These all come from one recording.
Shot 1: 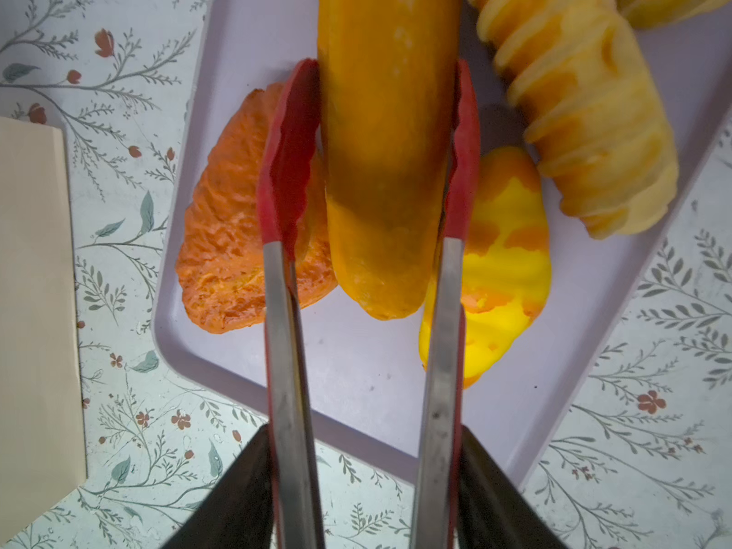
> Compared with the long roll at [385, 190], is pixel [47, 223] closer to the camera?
no
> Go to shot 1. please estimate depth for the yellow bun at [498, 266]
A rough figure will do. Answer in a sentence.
Relative to the camera, the yellow bun at [498, 266] sits at a depth of 0.15 metres.
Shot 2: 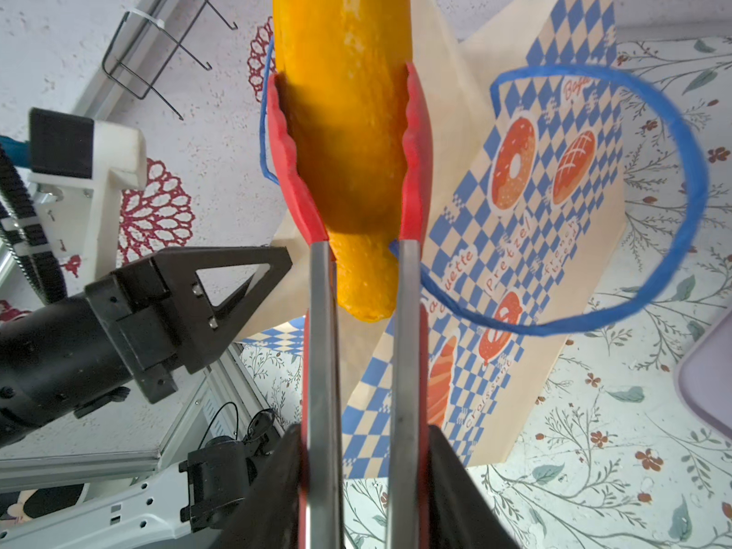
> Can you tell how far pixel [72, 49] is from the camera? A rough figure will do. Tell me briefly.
Pixel [72, 49] is at a depth of 0.38 metres.
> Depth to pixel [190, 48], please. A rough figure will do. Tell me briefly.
Measured from the camera, pixel [190, 48] is 0.45 metres away.
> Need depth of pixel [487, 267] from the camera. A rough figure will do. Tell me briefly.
The camera depth at pixel [487, 267] is 0.18 metres.
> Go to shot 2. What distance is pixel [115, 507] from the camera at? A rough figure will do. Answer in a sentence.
Relative to the camera, pixel [115, 507] sits at a depth of 0.32 metres.
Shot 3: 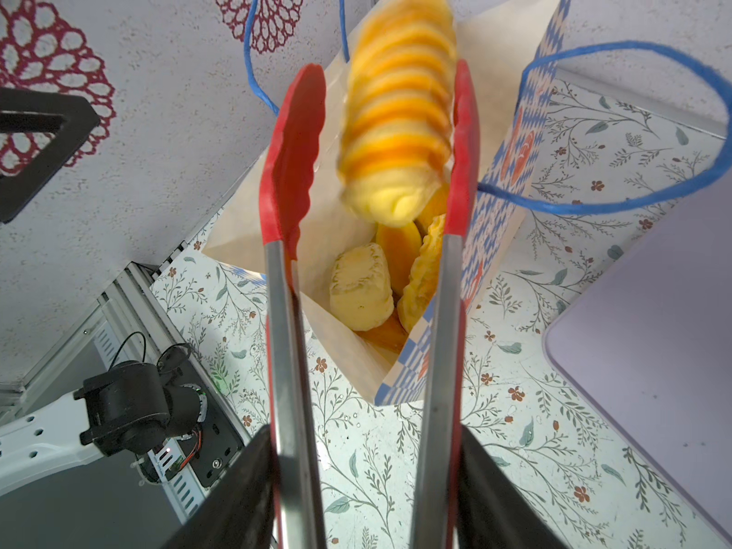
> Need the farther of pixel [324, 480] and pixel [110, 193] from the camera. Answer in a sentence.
Between pixel [324, 480] and pixel [110, 193], the object deeper in the scene is pixel [110, 193].
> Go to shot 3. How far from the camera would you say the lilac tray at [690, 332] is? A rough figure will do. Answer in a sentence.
The photo places the lilac tray at [690, 332] at a depth of 0.35 metres.
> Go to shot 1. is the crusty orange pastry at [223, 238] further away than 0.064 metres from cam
yes
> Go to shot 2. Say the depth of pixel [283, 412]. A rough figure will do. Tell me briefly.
Measured from the camera, pixel [283, 412] is 0.52 metres away.
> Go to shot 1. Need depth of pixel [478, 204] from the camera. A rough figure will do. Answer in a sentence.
The estimated depth of pixel [478, 204] from the camera is 0.15 metres.
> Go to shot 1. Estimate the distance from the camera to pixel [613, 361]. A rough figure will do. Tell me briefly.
Along the camera's viewing axis, pixel [613, 361] is 0.19 metres out.
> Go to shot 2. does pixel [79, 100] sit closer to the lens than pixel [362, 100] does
no
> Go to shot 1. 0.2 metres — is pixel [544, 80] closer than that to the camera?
yes
